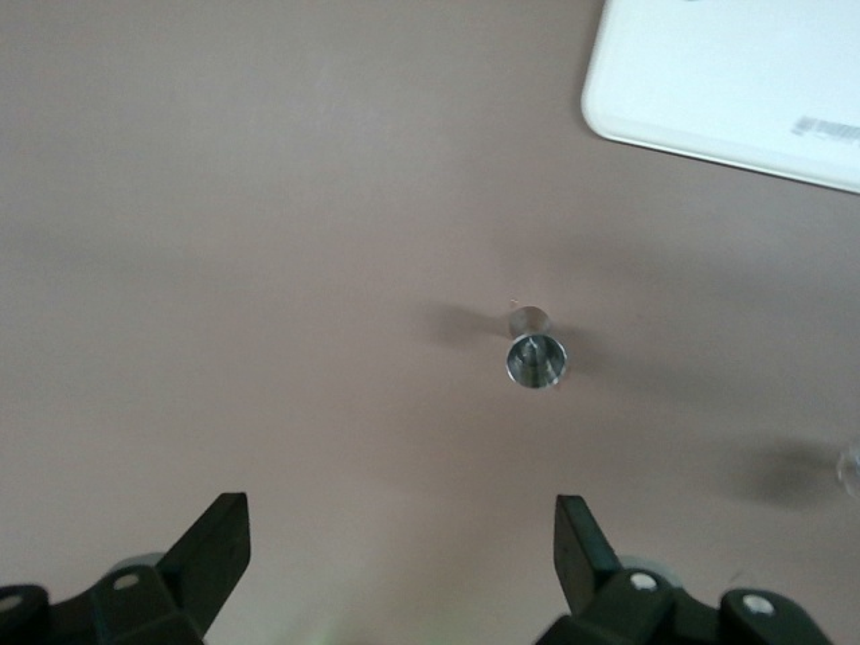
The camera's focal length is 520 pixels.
Which horizontal and vertical shift centers the end effector on the steel jigger at pixel 535,354?

Right: 9.1 centimetres / up: 1.9 centimetres.

Distance the end effector must still advance to draw even with the steel jigger at pixel 535,354?

Approximately 25.8 centimetres.

